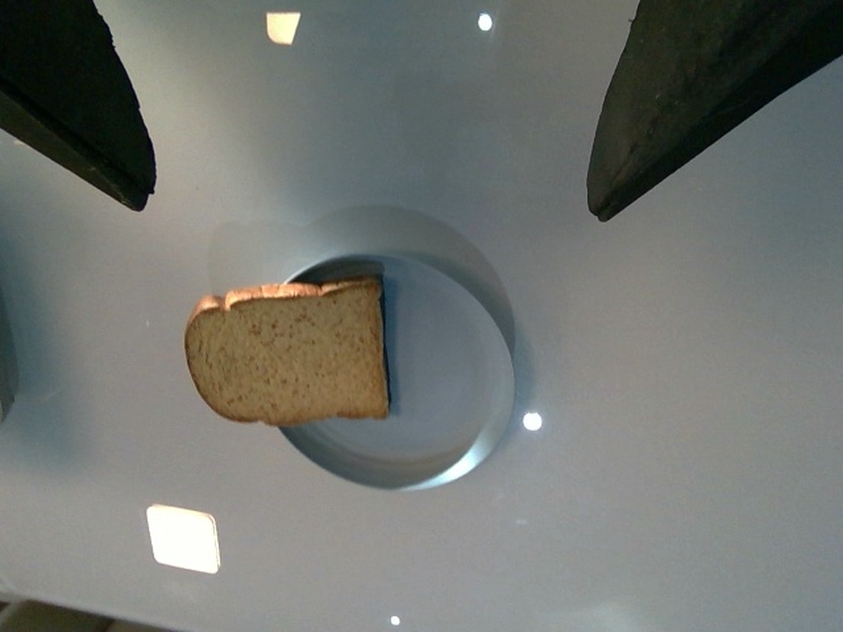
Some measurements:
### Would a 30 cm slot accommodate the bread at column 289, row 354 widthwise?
Yes

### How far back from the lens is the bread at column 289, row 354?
37.9 cm

